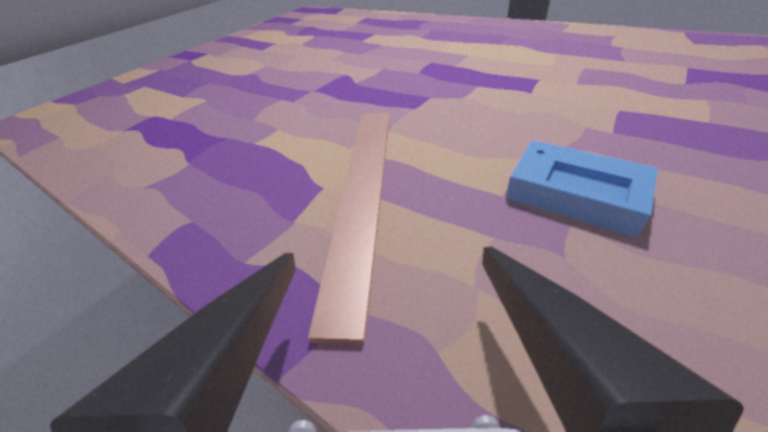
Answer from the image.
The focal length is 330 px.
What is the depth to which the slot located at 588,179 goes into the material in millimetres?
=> 6
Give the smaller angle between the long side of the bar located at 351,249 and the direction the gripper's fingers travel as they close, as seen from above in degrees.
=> 85
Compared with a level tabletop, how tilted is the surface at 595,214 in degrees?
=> 90
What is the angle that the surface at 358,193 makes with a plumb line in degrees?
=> 90
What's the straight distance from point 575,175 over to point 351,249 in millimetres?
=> 150
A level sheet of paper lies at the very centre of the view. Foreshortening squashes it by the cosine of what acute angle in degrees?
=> 46
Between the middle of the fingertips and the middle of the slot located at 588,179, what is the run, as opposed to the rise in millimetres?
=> 135
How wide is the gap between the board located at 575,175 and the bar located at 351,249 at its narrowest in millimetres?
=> 84
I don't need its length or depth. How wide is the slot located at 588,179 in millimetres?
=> 24
